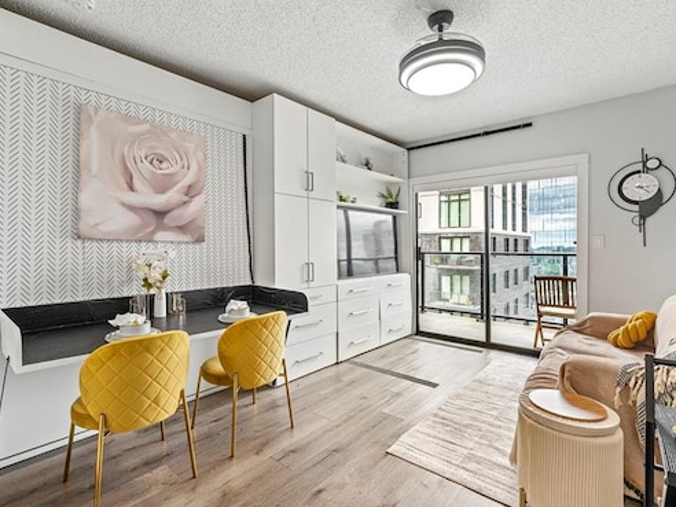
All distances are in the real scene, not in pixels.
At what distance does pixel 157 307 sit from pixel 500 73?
3179 millimetres

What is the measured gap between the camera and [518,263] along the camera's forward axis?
4.36 meters

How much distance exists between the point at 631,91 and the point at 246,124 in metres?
3.49

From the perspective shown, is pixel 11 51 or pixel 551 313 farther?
pixel 551 313

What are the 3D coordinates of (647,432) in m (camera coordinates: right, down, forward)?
(0.73, 0.42, 0.88)

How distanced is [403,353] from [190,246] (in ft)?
8.30

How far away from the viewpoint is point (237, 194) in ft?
10.4

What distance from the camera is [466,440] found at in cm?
226

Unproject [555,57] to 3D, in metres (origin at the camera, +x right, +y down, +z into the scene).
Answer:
(1.60, -1.45, 2.65)

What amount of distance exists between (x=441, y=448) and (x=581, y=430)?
0.92 meters

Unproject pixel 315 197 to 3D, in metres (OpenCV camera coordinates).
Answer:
(-0.23, -0.55, 3.47)

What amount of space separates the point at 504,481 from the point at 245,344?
60.9 inches

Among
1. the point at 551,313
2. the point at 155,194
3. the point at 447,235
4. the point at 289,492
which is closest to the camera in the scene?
the point at 289,492

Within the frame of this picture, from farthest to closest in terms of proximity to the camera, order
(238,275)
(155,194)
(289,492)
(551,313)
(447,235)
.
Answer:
(447,235)
(551,313)
(238,275)
(155,194)
(289,492)

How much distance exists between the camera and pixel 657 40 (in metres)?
2.44

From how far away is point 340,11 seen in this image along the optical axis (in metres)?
2.09

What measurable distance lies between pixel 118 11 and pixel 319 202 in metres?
2.08

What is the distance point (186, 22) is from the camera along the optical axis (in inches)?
85.4

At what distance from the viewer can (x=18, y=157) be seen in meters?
2.00

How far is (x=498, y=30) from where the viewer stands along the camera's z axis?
90.3 inches

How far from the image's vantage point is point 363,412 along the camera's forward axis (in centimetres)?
263

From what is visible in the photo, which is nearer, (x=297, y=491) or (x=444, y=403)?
(x=297, y=491)

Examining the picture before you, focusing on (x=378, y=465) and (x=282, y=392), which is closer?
(x=378, y=465)
